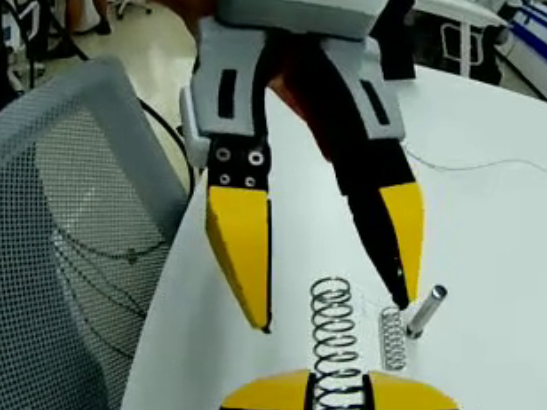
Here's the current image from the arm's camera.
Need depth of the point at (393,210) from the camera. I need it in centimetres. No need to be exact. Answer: 14 cm
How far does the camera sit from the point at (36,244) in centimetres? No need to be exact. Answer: 24 cm
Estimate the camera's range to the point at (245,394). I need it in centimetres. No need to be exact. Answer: 9 cm
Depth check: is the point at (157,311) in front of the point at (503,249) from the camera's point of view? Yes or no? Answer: yes
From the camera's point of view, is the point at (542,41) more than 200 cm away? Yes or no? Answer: yes
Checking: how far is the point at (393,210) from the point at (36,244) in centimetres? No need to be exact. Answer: 24 cm
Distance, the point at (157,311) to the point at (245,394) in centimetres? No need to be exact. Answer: 21 cm
